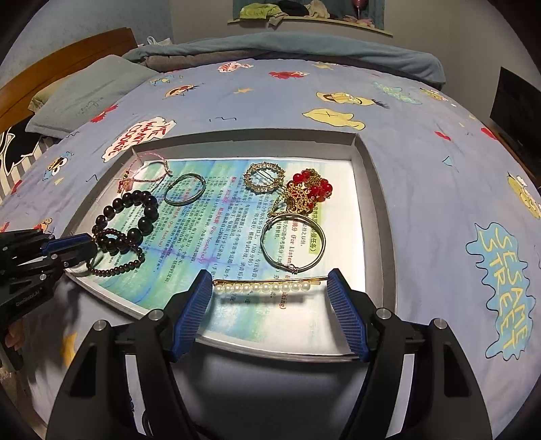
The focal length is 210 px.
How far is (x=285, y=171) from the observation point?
20.3cm

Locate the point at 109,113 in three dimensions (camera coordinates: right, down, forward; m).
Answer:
(-0.536, -0.365, 0.475)

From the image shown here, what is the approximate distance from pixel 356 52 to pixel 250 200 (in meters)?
0.997

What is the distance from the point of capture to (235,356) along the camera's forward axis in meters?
0.100

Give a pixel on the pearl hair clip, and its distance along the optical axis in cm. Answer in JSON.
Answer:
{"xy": [261, 288], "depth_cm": 11.8}

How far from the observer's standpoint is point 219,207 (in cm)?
18.3

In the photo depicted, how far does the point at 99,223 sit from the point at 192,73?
2.649ft

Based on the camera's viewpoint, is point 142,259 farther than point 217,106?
No

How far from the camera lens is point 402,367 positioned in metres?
0.043

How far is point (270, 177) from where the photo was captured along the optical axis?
0.199 metres

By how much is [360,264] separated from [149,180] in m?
0.245

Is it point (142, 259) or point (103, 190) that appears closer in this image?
point (142, 259)

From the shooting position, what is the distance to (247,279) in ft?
0.446

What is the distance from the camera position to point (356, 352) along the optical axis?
6.4 cm

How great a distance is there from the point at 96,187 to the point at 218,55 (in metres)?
0.968

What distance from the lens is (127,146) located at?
11.90 inches

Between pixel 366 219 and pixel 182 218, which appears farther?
pixel 182 218

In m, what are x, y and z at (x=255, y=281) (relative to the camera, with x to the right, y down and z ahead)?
(-0.008, 0.037, 0.125)
